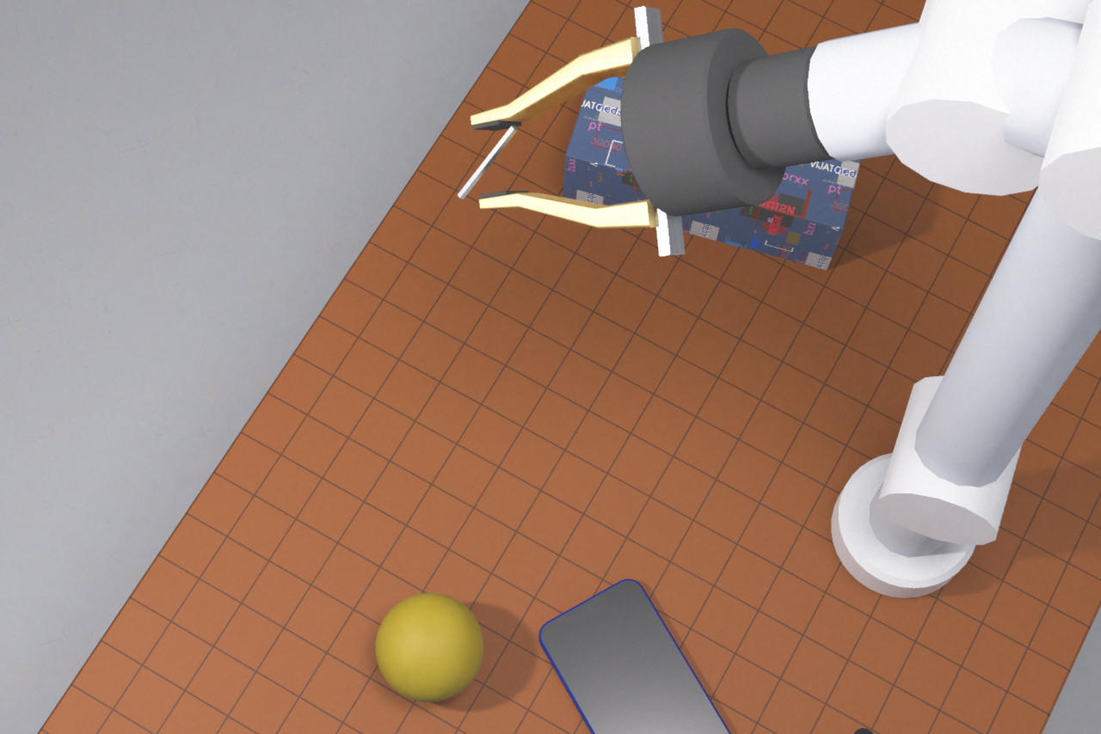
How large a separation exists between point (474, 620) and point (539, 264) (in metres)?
0.27

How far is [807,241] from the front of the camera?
116.7 cm

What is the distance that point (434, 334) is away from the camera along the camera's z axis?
1.18 meters

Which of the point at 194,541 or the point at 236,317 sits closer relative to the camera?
the point at 194,541

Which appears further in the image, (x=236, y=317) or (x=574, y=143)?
(x=236, y=317)

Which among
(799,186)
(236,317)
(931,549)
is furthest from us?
(236,317)

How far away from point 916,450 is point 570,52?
44.3cm

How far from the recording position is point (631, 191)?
1.17m

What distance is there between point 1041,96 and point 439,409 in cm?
58.8

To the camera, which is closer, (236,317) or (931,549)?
(931,549)

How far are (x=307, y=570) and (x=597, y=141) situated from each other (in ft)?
1.12

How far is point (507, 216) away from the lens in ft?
3.97

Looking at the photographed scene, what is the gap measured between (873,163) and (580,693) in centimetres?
43.4

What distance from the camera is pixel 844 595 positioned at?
1.12 m

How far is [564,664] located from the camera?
1089 millimetres

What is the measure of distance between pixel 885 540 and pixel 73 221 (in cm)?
110.3

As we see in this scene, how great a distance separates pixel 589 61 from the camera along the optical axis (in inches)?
31.62

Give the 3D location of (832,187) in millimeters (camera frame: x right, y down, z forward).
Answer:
(187, -119, 1147)

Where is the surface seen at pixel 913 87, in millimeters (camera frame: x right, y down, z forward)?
(144, -111, 684)

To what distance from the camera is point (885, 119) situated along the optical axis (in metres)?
0.71

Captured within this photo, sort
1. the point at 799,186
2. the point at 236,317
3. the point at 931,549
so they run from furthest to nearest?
the point at 236,317 → the point at 799,186 → the point at 931,549

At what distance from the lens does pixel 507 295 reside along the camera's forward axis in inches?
46.76

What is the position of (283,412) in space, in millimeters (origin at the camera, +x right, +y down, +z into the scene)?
(-178, 31, 1154)
